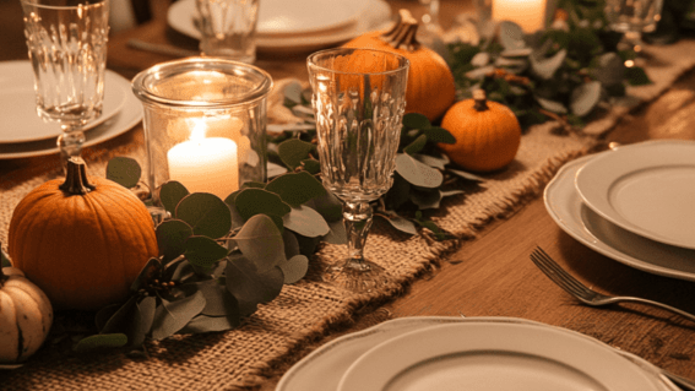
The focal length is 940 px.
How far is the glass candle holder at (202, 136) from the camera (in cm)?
90.4
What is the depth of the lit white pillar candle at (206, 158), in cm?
90.2
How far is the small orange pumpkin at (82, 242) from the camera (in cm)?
75.1
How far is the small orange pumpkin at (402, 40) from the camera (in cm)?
108.5
